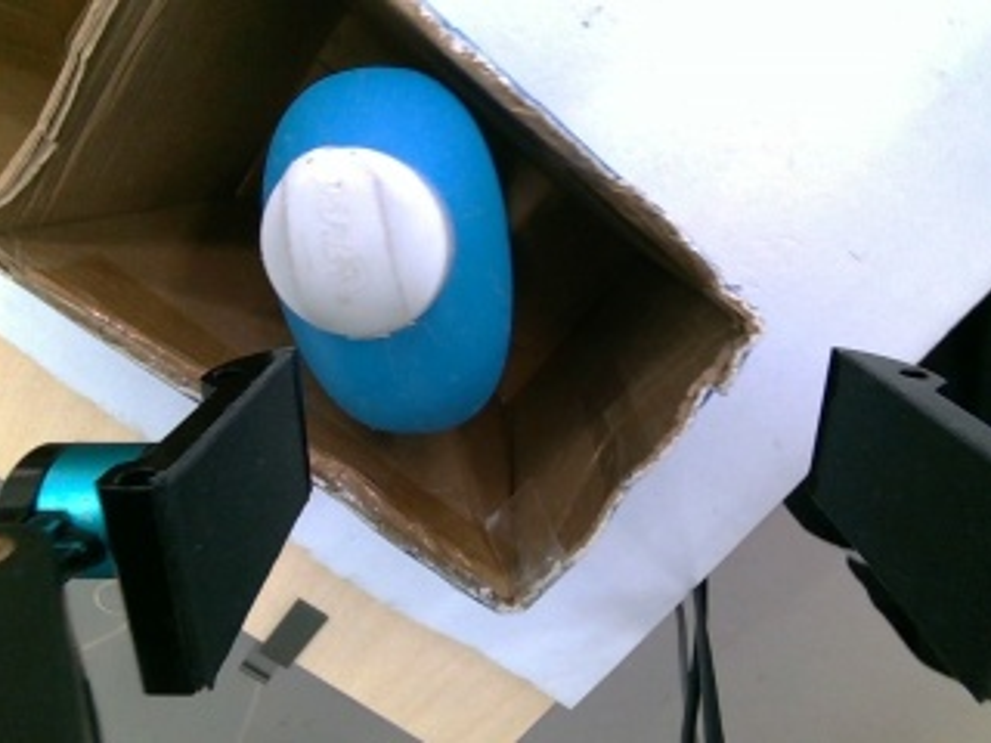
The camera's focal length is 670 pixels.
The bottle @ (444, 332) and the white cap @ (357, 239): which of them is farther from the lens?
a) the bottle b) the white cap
a
